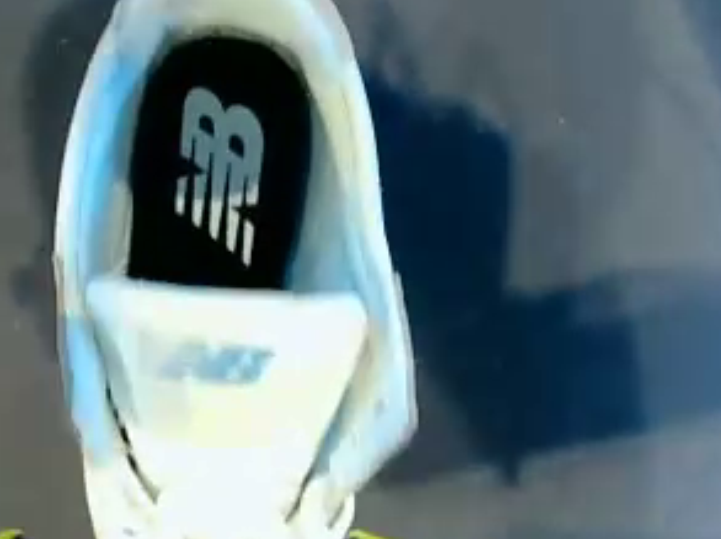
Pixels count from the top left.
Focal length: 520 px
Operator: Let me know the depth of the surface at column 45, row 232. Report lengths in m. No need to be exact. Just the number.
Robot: 0.19
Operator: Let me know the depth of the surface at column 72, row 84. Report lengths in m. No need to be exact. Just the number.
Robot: 0.19
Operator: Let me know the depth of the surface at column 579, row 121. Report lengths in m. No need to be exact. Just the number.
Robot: 0.25
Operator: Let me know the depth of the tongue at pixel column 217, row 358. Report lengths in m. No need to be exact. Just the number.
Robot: 0.12
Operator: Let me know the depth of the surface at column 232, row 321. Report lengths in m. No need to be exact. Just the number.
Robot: 0.12
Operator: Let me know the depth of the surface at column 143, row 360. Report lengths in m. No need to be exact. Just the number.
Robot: 0.12
